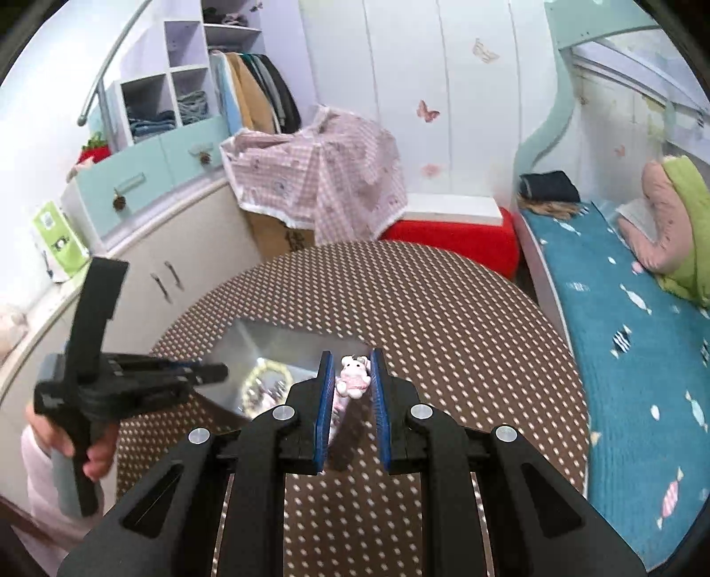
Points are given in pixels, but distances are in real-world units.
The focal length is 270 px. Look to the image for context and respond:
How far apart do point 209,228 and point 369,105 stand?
3.607 feet

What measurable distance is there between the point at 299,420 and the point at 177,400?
0.422ft

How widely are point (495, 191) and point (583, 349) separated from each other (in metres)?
1.17

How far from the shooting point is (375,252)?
0.46 meters

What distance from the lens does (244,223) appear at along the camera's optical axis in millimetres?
1156

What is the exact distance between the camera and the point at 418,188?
1529 millimetres

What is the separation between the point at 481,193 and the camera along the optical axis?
141.9cm

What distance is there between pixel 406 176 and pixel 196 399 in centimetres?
157.8

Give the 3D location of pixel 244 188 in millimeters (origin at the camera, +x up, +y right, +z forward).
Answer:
(446, -437, 1023)

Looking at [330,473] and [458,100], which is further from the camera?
[458,100]

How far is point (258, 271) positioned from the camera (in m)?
0.47

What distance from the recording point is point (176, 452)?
0.173 feet

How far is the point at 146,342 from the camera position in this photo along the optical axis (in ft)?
2.41

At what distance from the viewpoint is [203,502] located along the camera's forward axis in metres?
0.04

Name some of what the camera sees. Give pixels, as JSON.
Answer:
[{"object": "pink bunny charm", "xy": [353, 375]}]

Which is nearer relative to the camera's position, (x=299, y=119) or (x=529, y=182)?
(x=529, y=182)

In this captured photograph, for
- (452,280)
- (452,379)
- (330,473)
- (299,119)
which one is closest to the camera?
(330,473)

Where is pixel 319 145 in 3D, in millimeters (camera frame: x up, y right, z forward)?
(509, -103, 832)
